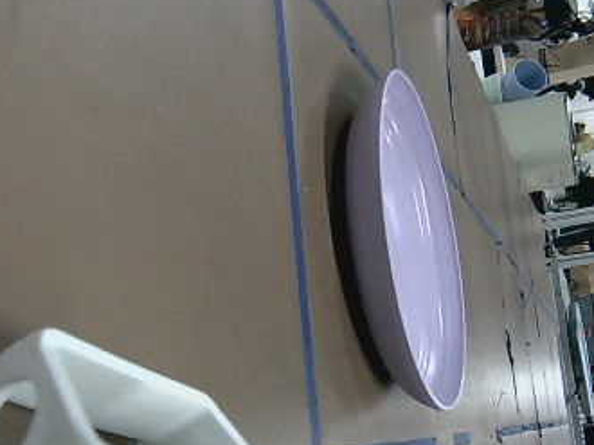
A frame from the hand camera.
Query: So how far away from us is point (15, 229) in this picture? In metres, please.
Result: ~0.186m
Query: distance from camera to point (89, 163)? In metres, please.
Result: ~0.219m
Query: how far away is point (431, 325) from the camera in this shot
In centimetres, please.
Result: ~54.3cm
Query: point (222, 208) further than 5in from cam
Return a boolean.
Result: true
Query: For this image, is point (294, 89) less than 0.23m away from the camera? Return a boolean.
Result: false
